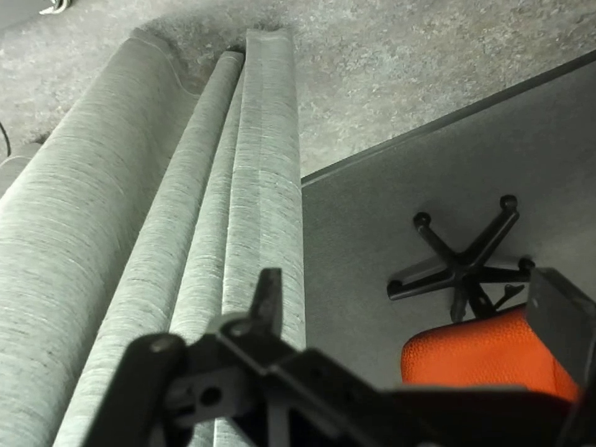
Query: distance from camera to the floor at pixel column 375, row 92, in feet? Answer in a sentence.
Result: The scene depth at the floor at pixel column 375, row 92 is 4.6 feet.
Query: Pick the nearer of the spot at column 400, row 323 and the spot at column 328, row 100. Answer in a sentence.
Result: When the spot at column 400, row 323 and the spot at column 328, row 100 are compared by distance to the camera, the closer is the spot at column 328, row 100.
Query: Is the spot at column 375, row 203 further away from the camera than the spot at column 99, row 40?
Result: Yes
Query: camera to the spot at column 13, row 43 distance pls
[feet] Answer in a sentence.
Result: By my estimate, the spot at column 13, row 43 is 4.4 feet from the camera.
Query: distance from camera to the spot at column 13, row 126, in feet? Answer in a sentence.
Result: The spot at column 13, row 126 has a depth from the camera of 4.9 feet.
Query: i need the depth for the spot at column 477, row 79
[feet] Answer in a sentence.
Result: The distance from the camera to the spot at column 477, row 79 is 4.6 feet.
